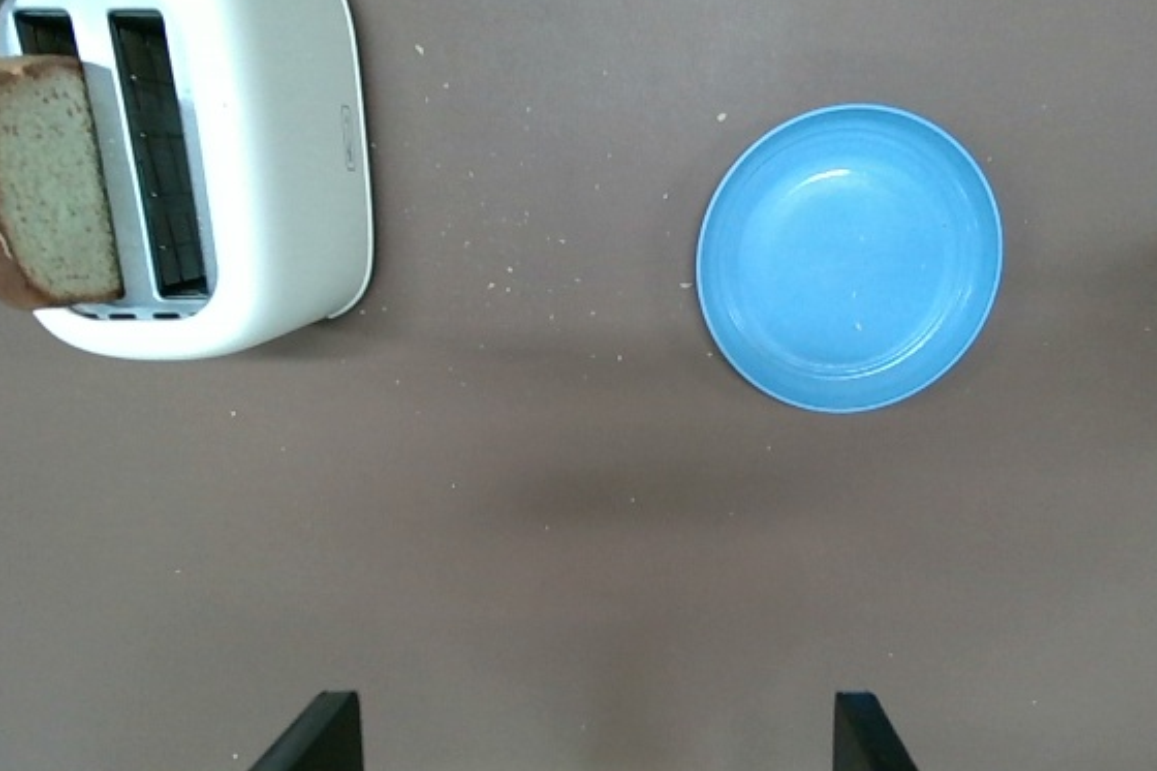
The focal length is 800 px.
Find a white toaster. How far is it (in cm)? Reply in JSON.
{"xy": [211, 34], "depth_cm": 35.7}
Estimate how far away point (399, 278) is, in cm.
54.8
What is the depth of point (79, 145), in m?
0.364
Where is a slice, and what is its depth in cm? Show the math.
Location: (50, 240)
Edges: (28, 56), (55, 304)
Span in pixels = sqrt((55 - 28)**2 + (304 - 56)**2) = 249 px
Real span ~ 10.4 cm
Depth = focal length * real span / span in pixels = 800 * 10.4 / 249 = 33.4 cm
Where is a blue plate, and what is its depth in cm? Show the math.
Location: (848, 263)
Edges: (697, 259), (1001, 259)
Span in pixels = 1001 - 697 = 304 px
Real span ~ 19.7 cm
Depth = focal length * real span / span in pixels = 800 * 19.7 / 304 = 51.8 cm
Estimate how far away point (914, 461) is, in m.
0.583
